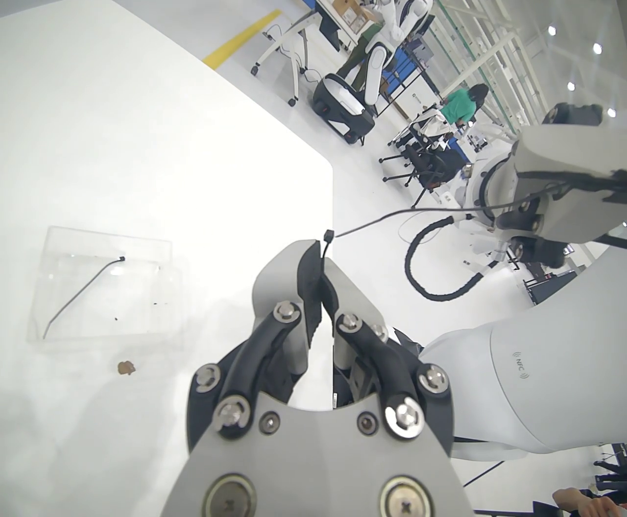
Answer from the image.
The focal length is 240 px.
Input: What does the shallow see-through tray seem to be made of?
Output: Clear plastic
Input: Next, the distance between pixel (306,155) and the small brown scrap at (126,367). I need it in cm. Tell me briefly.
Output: Best guess: 54.5 cm.
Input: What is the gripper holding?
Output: It is holding a thin black cable tie between its fingertips.
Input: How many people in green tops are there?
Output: There is one person in a green top.
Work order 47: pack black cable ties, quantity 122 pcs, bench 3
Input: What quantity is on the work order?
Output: 122 pcs
